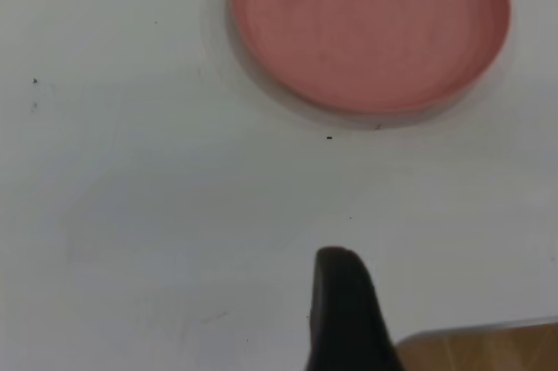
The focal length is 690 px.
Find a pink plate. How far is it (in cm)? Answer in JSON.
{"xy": [371, 0], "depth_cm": 52.4}
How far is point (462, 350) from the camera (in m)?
0.411
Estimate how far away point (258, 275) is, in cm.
43.1
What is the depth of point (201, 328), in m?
0.418
